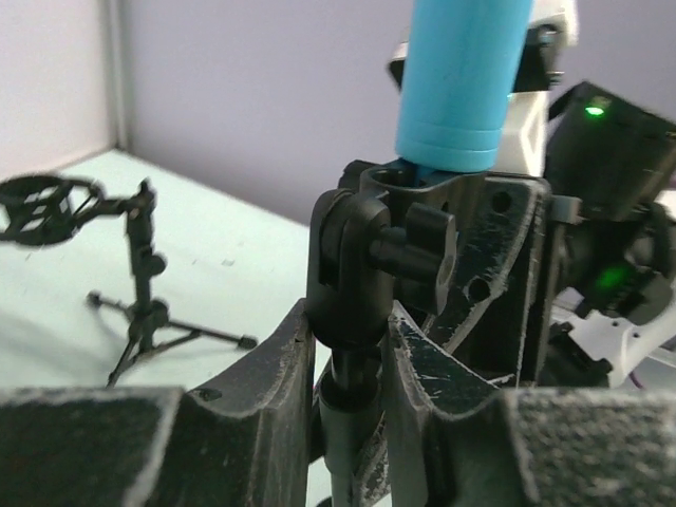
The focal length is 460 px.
**Compared with the black plastic clip seen at 412,227, is point 5,90 closer to the camera? Write 1 for yes and 0 for no.**
0

**Give the 3D distance separating the black plastic clip seen at 412,227 and point 479,235. I need it in m.**
0.07 m.

**camera to point 193,163 distance pls
I need it in m.**
0.85 m.

**I'm checking: point 44,32 further than 1.1 m from the camera? Write 1 for yes and 0 for no.**
0

**What is the distance between the camera and point 479,235? I need it in m.**
0.16 m.

